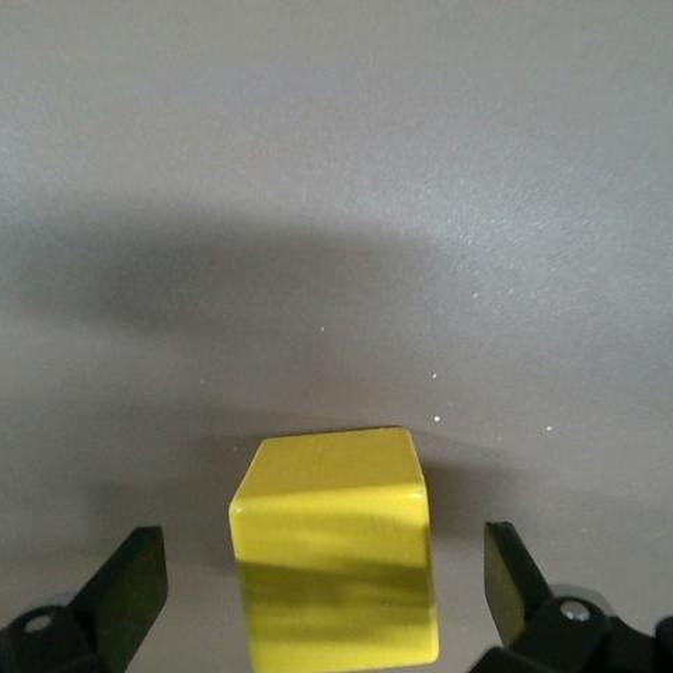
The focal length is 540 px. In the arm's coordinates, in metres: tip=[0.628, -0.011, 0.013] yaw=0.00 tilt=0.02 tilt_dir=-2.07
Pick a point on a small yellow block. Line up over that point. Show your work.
Small yellow block: at (327, 508)
Going straight down, the gripper lands at: (325, 536)
Gap right in the image ≈ 0.003 m
Gap up in the image ≈ 0.023 m
Image right, in the arm's axes = (cos(yaw), sin(yaw)) = (cos(0.00), sin(0.00)) = (1.000, 0.000)
Image up, in the arm's axes = (-sin(yaw), cos(yaw)) = (0.000, 1.000)
Move = gap right × image right + gap up × image up = 0.003 × (1.000, 0.000) + 0.023 × (0.000, 1.000) = (0.003, 0.023) m
Goal = tip + move = (0.628, -0.011) + (0.003, 0.023) = (0.631, 0.012) m
Distance to move = √(0.003² + 0.023²) = 0.023 m
Lined up already (within 0.02 m)? 0.023 ≥ 0.02, so no
